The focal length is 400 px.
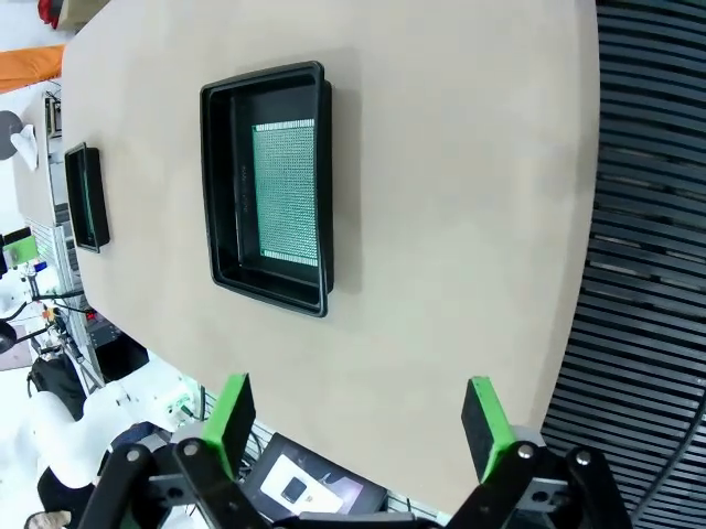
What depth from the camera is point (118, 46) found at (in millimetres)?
436

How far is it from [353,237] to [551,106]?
0.170 metres

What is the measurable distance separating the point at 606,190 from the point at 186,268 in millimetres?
439

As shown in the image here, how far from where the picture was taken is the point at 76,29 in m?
2.057

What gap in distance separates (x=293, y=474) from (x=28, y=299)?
5.161 feet

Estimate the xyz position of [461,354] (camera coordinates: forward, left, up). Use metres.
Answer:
(0.274, -0.079, -0.058)

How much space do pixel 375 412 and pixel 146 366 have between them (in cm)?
72.0

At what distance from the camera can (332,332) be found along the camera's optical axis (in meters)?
0.341

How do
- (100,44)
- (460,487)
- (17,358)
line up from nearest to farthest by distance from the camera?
(460,487)
(100,44)
(17,358)

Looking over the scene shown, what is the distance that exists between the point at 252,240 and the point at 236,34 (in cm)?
19.9

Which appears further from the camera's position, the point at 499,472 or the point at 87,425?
the point at 87,425

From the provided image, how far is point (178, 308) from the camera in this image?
49.6cm

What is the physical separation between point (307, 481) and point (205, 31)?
0.667 metres

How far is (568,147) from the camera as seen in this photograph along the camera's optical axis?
0.639 feet

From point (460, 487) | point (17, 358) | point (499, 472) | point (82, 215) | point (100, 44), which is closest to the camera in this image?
point (499, 472)

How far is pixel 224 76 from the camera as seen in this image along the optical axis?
331 mm

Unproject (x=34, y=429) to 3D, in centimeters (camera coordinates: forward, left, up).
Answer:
(58.2, 66.6, -32.6)

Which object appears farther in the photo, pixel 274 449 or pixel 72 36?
pixel 72 36

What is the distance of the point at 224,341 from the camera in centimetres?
45.0

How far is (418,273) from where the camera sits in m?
0.277

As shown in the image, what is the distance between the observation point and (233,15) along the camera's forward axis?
0.304m

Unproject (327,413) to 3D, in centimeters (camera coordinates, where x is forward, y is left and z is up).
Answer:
(37.9, 2.6, -14.1)

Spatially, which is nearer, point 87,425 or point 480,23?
point 480,23
